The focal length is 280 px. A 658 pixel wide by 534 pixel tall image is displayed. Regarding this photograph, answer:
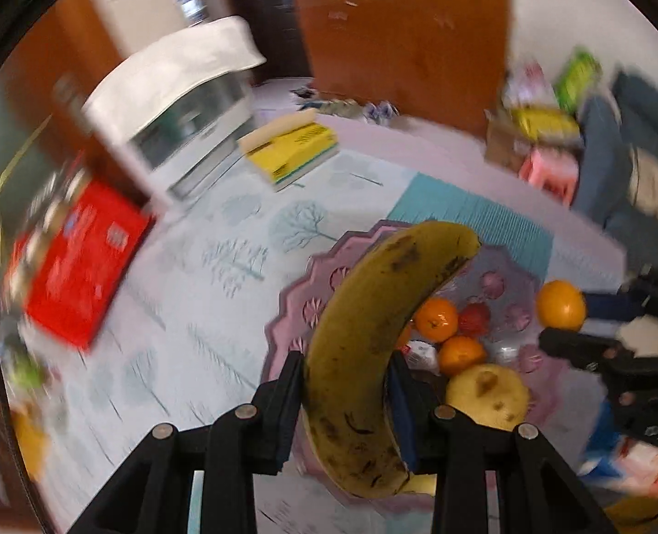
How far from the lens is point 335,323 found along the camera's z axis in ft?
0.318

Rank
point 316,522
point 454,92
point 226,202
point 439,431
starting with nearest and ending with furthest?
point 439,431 < point 316,522 < point 226,202 < point 454,92

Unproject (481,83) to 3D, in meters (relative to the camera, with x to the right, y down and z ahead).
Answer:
(0.841, -1.066, 1.180)

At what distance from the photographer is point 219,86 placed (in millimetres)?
403

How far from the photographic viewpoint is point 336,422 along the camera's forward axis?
8.7 cm

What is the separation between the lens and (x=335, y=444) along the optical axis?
86 mm

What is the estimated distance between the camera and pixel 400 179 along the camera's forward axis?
1.327 feet

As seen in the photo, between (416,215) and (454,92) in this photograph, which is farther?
(454,92)

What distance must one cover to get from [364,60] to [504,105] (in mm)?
957

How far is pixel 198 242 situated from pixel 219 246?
4.8 cm

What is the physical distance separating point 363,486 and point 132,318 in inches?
17.50

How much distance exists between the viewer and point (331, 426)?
0.286ft

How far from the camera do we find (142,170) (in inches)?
14.39

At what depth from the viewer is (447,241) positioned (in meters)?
0.103

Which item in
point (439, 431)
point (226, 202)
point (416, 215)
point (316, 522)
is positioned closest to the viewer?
point (439, 431)

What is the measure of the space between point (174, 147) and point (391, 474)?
1.626ft

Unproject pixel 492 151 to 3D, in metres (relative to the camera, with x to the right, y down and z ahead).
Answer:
(0.910, -0.676, 1.308)

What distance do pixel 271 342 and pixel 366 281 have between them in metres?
0.168

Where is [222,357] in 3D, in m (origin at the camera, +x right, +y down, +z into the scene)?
(-0.132, 0.108, 0.314)

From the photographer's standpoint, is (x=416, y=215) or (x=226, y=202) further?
(x=226, y=202)

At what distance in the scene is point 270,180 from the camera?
1.385 feet

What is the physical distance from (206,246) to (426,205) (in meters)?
0.333

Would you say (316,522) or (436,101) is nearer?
(316,522)
